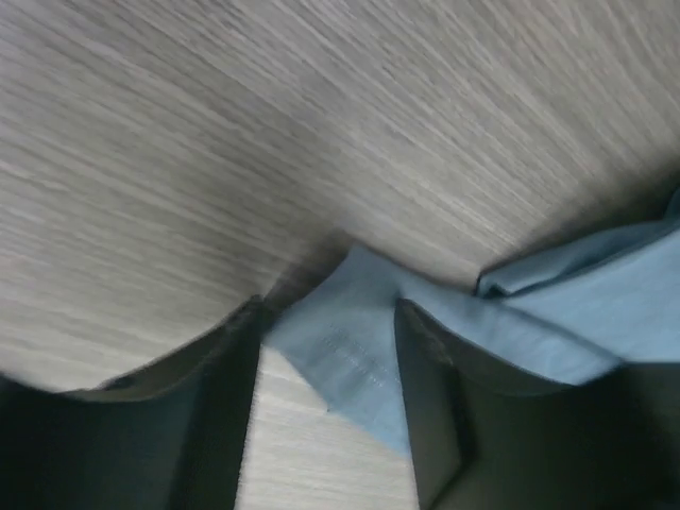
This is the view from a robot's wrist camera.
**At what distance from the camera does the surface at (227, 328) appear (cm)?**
About 11.1 cm from the camera.

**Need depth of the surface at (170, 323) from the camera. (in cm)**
Estimated at 14.2 cm.

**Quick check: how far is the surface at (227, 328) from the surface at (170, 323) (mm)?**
roughly 42 mm

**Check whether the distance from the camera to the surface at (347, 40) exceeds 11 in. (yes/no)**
No.

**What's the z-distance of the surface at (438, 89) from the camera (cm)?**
14.5 cm.

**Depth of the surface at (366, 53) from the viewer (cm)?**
Depth: 13.2 cm.

